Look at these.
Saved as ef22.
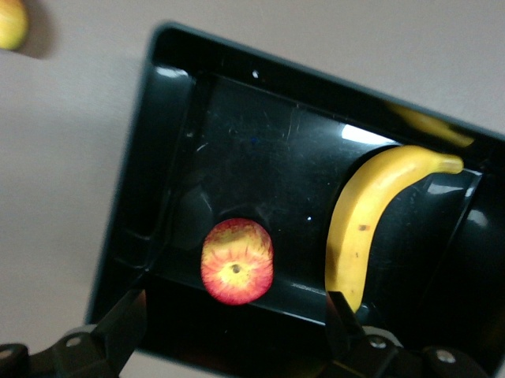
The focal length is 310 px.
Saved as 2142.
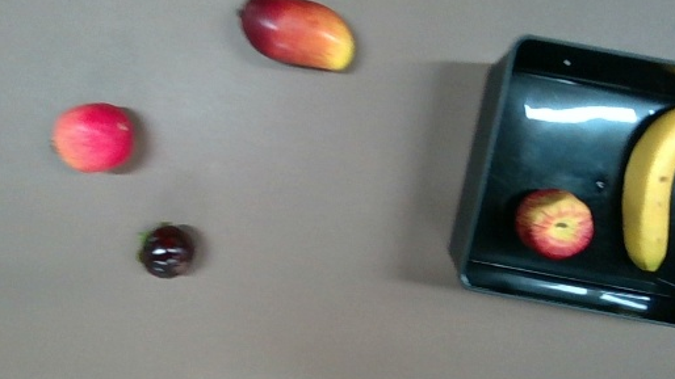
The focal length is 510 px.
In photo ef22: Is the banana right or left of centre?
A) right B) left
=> A
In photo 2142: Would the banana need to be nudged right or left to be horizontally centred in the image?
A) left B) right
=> A
